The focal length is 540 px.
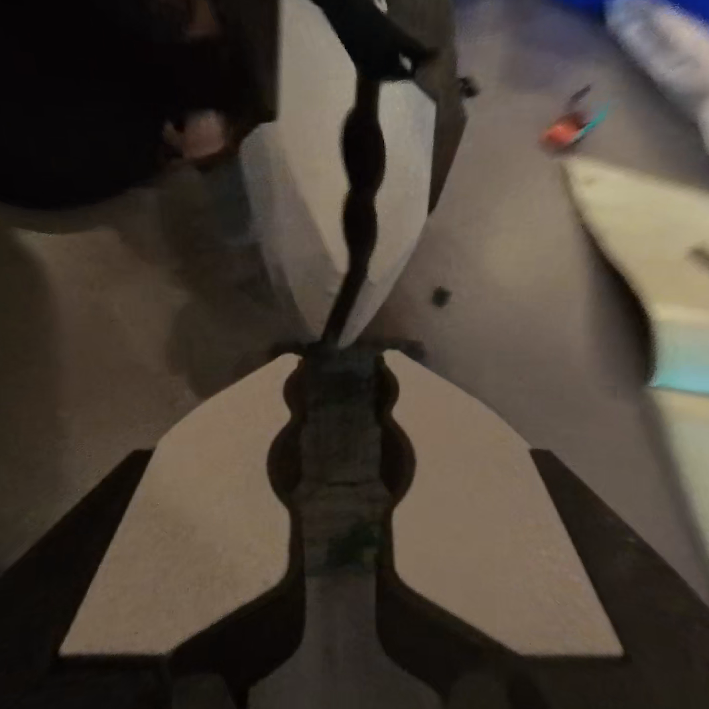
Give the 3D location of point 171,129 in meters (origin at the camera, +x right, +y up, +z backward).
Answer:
(-0.088, 0.106, -0.265)

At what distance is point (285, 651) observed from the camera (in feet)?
0.24

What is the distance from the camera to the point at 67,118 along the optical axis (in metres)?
0.24

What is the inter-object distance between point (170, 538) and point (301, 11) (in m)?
0.14

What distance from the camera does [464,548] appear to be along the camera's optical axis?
7.5 cm

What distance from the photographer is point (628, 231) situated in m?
0.37

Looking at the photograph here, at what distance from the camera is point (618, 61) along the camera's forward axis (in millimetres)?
522

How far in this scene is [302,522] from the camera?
194 mm

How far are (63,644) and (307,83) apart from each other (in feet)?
0.46

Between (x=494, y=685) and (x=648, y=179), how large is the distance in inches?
17.59

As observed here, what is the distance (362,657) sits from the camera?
17.5cm

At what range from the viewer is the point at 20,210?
0.23 m

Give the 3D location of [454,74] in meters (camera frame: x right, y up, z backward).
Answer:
(0.035, 0.098, -0.200)

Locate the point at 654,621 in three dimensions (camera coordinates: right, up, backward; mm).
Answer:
(37, -33, -65)

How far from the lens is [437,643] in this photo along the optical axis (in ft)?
0.22
